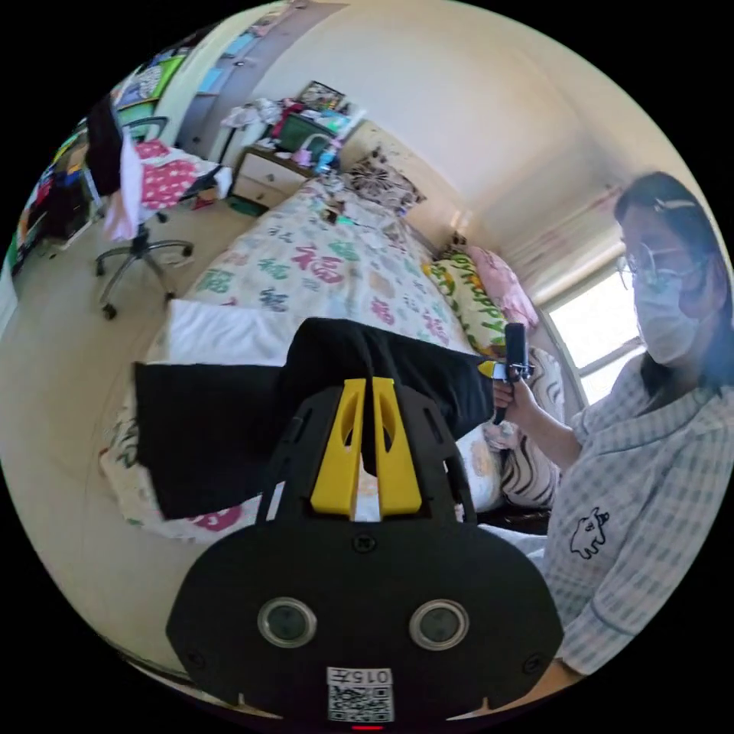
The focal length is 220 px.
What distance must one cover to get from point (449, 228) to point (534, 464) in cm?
237.8

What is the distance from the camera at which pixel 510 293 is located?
4.856 feet

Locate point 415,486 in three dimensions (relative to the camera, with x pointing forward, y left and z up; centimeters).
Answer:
(6.7, -1.5, -3.8)

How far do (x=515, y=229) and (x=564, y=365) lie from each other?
1811 millimetres

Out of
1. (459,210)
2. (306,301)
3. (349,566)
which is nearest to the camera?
(349,566)

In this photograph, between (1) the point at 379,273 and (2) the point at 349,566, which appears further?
(1) the point at 379,273

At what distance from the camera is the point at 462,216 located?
6.168 ft

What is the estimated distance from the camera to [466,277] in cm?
170.2

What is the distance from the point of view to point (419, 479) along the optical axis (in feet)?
0.23

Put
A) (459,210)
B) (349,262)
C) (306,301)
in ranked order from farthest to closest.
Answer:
(459,210)
(349,262)
(306,301)

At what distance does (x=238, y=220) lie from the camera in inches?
54.04

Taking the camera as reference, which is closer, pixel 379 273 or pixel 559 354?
pixel 379 273

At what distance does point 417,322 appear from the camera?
1.09m

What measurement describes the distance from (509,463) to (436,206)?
239.6 centimetres

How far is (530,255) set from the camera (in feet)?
5.78

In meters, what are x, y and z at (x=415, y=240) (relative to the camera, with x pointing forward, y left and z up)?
(1.916, -0.454, 1.369)

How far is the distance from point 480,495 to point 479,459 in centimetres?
18.3

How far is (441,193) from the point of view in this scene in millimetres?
1674

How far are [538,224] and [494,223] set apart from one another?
62.3cm

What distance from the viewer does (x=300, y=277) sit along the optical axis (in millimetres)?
694

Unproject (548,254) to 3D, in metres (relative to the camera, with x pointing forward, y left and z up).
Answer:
(1.571, -1.862, 1.266)

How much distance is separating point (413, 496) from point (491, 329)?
66.97 inches

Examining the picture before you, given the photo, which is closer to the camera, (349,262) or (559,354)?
(349,262)
